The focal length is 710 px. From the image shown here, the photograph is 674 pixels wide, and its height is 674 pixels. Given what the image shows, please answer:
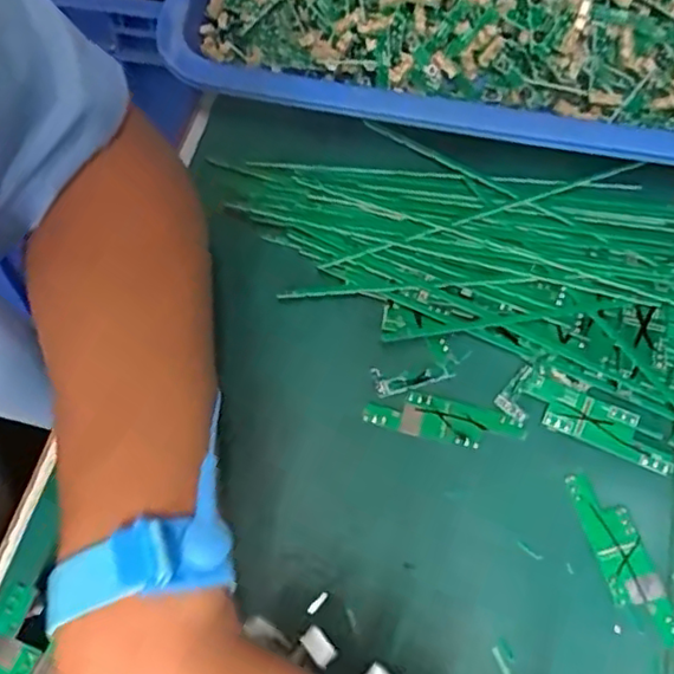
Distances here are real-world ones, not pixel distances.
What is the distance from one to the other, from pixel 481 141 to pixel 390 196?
0.06 metres

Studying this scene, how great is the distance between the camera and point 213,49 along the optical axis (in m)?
0.45

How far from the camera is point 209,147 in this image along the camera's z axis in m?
0.44

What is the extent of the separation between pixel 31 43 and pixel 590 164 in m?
0.32

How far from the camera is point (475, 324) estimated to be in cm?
39.5

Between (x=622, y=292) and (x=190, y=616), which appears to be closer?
(x=190, y=616)

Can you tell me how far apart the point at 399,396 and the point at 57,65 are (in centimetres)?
23.3

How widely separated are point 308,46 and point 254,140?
2.64 inches

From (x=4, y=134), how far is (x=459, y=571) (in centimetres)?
27.9

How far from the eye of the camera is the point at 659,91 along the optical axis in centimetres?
42.4

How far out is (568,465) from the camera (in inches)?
14.56

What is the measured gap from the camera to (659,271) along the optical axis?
0.41 meters

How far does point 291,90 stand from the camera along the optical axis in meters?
0.42

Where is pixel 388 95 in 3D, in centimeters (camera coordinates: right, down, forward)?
(3.0, -14.2, 41.1)

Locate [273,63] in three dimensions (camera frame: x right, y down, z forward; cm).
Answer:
(-3.9, -17.0, 42.8)

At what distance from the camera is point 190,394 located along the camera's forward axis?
307 mm

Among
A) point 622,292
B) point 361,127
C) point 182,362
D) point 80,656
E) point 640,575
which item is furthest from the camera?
point 361,127

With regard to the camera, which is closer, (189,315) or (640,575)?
(189,315)

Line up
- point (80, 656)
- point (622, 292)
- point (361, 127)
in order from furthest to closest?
point (361, 127) → point (622, 292) → point (80, 656)

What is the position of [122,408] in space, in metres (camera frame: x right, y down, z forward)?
(-0.096, 0.032, 0.311)

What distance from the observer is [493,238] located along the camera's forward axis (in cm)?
41.4

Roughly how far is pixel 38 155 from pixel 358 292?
185 millimetres

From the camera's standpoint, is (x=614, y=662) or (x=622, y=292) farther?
(x=622, y=292)
